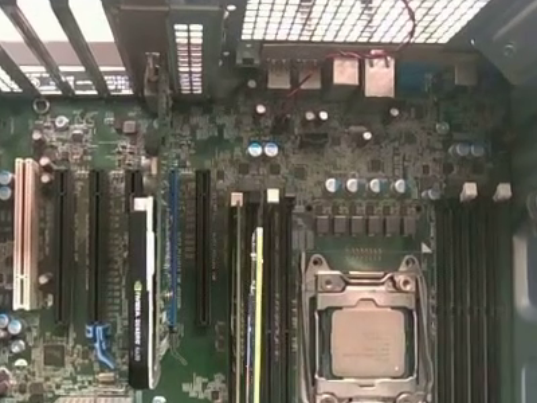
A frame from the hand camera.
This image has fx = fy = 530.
Quick check: the square processor socket seen at (368, 332) wider than 1.3 in?
Answer: yes
Need depth of the square processor socket seen at (368, 332) from the camera. Measure in inches. No need to be exact. Leave out the unit.
Answer: 12
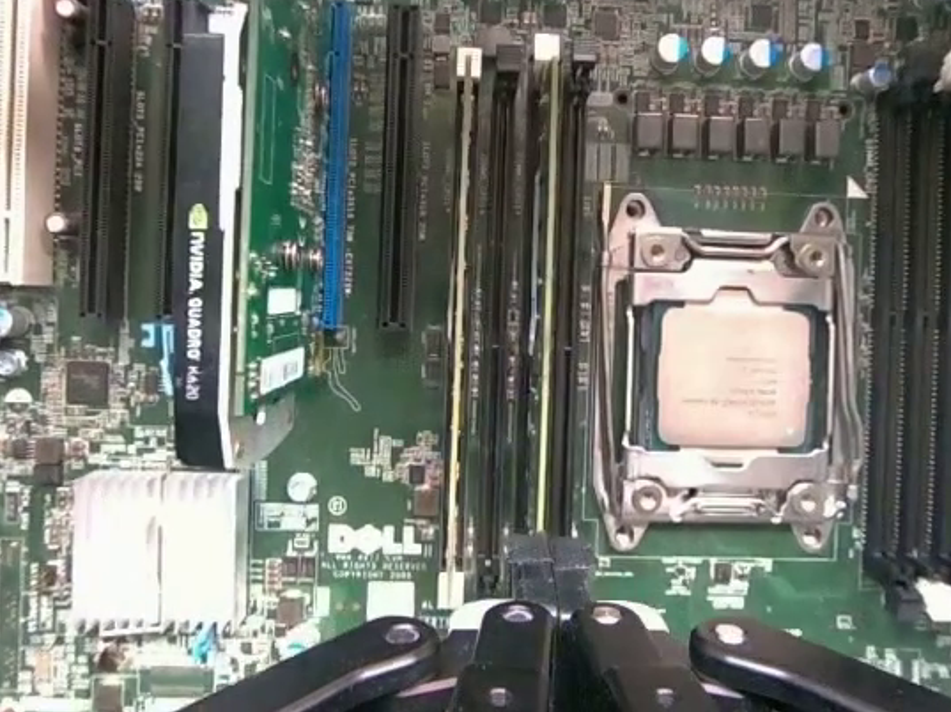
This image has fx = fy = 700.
Quick check: the square CPU socket seen at (732, 372) wider than 4.1 in?
Answer: no
Need depth of the square CPU socket seen at (732, 372) from the camera. Measure in inches. No need to be exact. Leave out the unit.
Answer: 8
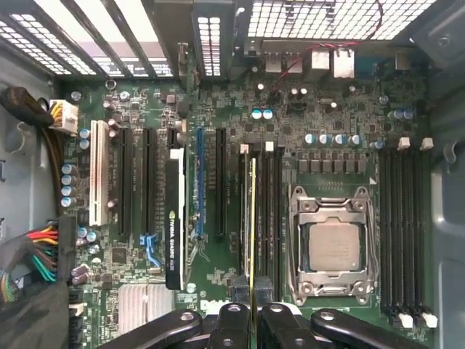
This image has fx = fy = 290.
Need depth of the square processor socket seen at (333, 243) from the camera. Measure in inches. No need to be exact. Leave out the unit.
Answer: 10
